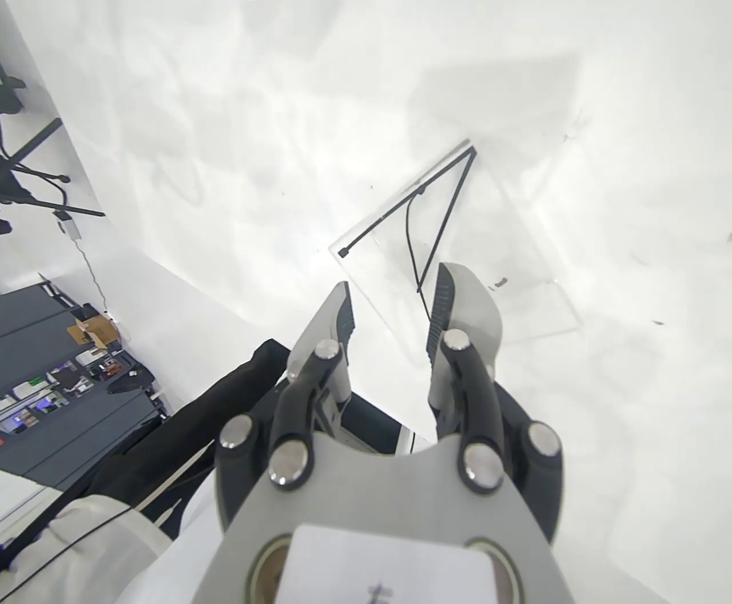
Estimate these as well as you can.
How far is the point at (379, 544) from where the picture was taken? A rough figure will do.
About 47mm
what is distance between the point at (379, 544) and the point at (466, 129)
A rough figure will do.
About 151mm
Which is more close to camera, the point at (588, 537) or the point at (466, 129)?
The point at (466, 129)
Depth-wise, how much farther is the point at (106, 258) than the point at (433, 287)? A rough figure will do.
About 2244mm
The point at (621, 43) — depth? A rough figure will do.
About 92mm
The point at (212, 434) — depth? A rough figure will do.
About 681mm
